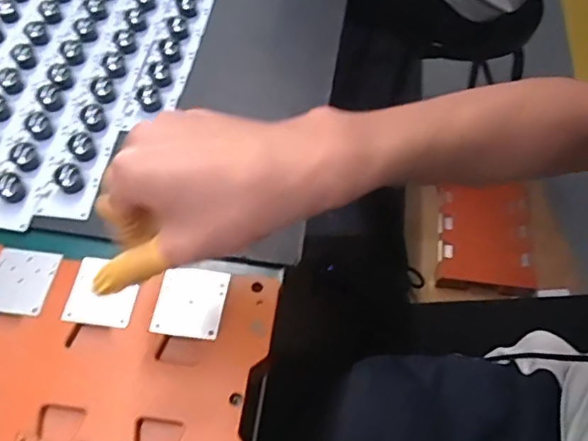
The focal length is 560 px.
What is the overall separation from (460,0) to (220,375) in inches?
29.91

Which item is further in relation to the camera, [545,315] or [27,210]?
[545,315]

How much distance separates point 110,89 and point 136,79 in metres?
0.027

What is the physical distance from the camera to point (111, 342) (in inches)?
14.25

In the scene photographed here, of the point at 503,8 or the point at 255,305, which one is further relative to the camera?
the point at 503,8

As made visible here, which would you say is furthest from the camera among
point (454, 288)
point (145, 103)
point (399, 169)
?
point (454, 288)

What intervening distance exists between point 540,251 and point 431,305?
304 mm

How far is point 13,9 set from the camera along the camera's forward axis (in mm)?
570

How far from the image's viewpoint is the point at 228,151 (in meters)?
0.276

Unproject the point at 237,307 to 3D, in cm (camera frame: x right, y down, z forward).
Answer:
(-3.8, 5.8, 37.6)

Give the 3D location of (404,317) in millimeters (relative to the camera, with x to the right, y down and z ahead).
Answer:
(199, 174, 1011)

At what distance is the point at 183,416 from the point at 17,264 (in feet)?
0.534

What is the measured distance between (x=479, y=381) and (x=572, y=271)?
0.761 m

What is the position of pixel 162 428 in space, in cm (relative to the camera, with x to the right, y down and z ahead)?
(-7.9, 12.4, 33.4)

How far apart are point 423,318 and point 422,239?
0.464 feet

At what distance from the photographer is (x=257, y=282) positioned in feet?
1.265

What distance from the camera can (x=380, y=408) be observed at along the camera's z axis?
0.512m

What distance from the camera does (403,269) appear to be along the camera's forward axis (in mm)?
1003

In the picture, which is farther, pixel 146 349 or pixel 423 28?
pixel 423 28

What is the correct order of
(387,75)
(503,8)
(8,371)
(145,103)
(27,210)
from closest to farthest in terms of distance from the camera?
(8,371) → (27,210) → (145,103) → (503,8) → (387,75)

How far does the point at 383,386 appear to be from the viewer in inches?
20.63

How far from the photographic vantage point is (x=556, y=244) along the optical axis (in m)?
1.118

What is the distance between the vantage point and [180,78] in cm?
52.7
